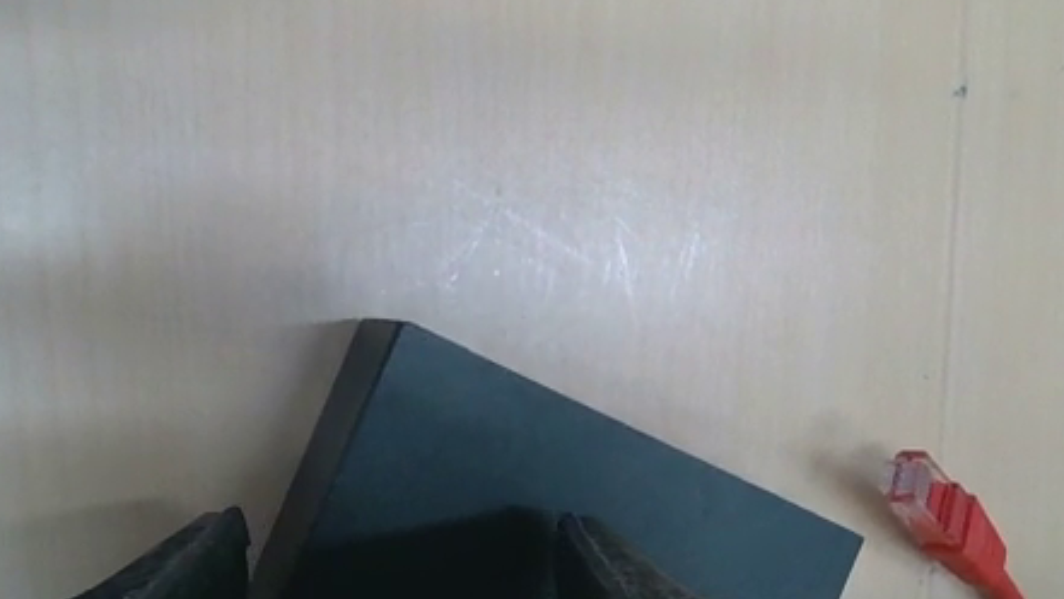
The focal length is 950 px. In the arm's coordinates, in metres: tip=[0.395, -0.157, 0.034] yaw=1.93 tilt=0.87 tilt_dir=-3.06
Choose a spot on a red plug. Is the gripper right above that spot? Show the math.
Red plug: at (937, 510)
Going straight down, the gripper lands at: (399, 531)
Error right in the image ≈ 0.119 m
Error up in the image ≈ -0.005 m, ignoring height (the point only appears above the landing spot because of the viewpoint)
Image right, in the arm's axes = (cos(yaw), sin(yaw)) = (cos(1.93), sin(1.93)) = (-0.352, 0.936)
Image up, in the arm's axes = (-sin(yaw), cos(yaw)) = (-0.936, -0.352)
Move = error right × image right + error up × image up = 0.119 × (-0.352, 0.936) + (-0.005) × (-0.936, -0.352) = (-0.037, 0.113) m
Target = tip + move = (0.395, -0.157) + (-0.037, 0.113) = (0.358, -0.044) m
Distance to move = √((-0.037)² + 0.113²) = 0.119 m
Lined up (within 0.02 m)? 0.119 ≥ 0.02, so no
